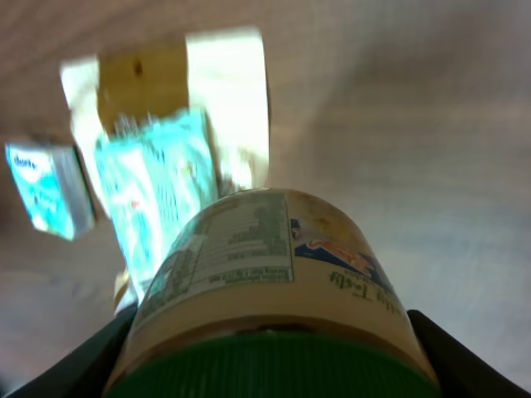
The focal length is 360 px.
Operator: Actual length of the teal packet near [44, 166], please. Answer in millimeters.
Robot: 77 mm end to end.
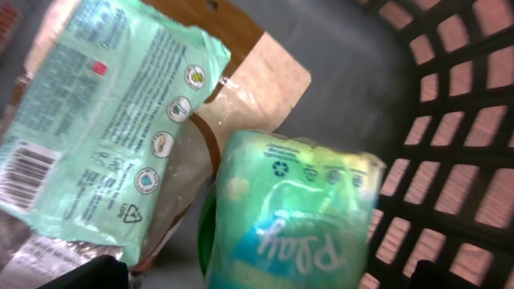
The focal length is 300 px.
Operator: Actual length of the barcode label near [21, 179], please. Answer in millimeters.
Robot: 28 mm end to end.
